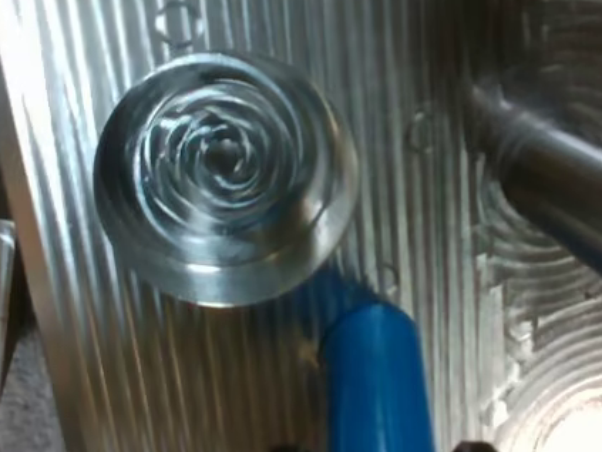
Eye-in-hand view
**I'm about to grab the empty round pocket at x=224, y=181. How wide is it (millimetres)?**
~41 mm

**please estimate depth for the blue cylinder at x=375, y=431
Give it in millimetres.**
~113 mm

